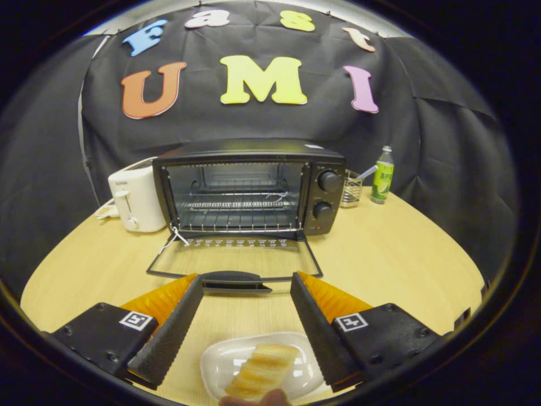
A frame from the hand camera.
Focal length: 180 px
Find the pale wooden desk. Give the pixel, then the depth in inches. It may not be in the frame, in which case answer NOT_FOUND. -> <391, 259>, 11 in
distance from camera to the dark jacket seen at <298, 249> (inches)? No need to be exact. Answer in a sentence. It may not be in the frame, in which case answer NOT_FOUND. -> NOT_FOUND
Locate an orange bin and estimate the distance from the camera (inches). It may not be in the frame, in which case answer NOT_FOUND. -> NOT_FOUND
Where in the image can you see a boxy black toaster oven? It may not be in the frame, in which case answer NOT_FOUND. -> <251, 189>
